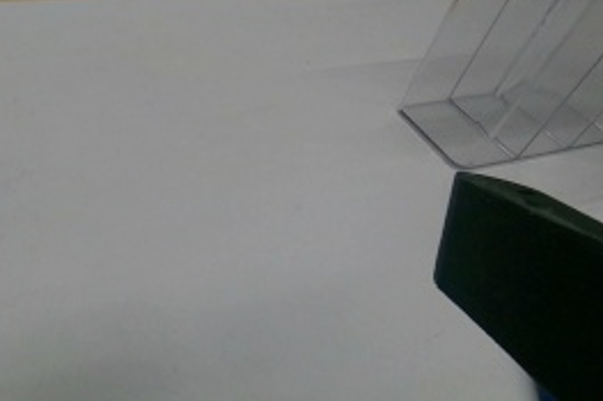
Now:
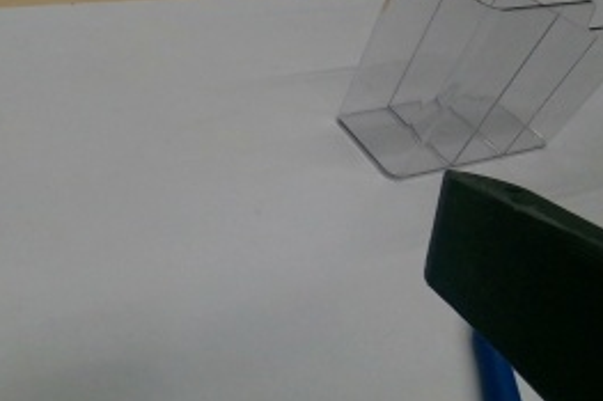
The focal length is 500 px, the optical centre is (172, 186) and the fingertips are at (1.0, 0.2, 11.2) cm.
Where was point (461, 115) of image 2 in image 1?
[525, 110]
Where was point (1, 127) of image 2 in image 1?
[31, 119]
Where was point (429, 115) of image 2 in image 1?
[494, 109]
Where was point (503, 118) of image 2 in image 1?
[569, 113]
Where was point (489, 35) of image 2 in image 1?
[563, 28]
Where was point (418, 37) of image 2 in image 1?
[484, 29]
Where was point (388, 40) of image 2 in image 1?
[455, 32]
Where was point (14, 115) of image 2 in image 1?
[44, 107]
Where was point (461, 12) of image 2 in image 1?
[532, 5]
